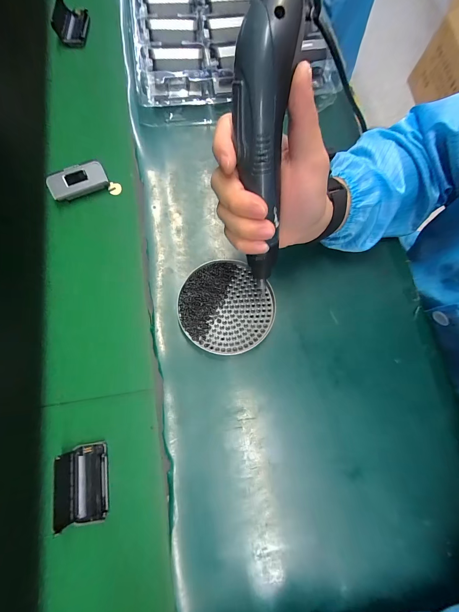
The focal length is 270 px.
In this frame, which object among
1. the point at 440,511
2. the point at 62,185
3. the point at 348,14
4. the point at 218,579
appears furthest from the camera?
the point at 348,14

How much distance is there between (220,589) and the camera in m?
0.263

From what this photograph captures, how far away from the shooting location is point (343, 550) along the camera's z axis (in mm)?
277

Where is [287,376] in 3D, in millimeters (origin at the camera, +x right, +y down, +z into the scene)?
(69, 83, 320)

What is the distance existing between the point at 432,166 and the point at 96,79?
0.493 metres

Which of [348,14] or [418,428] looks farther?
[348,14]

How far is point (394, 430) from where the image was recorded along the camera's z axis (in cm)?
31.2

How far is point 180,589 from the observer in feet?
0.852

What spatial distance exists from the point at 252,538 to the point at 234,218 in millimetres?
315

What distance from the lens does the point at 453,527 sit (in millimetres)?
289

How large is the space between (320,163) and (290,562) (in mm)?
374

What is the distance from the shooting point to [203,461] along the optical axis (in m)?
0.293

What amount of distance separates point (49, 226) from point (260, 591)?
0.483m

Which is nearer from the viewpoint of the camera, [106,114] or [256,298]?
[256,298]

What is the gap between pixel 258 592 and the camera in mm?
264

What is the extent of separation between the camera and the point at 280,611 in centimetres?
26.1

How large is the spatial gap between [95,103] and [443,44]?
5.128 ft

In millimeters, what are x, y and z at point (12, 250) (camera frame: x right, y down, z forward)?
(-451, -116, 562)

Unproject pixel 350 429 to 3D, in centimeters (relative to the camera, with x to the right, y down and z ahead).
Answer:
(13.8, 14.0, 30.7)

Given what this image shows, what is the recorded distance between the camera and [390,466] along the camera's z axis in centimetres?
30.2

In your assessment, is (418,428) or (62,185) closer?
(418,428)

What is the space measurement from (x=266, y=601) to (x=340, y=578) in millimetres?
77

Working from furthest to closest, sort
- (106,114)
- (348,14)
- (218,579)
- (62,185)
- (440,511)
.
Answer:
(348,14), (106,114), (62,185), (440,511), (218,579)
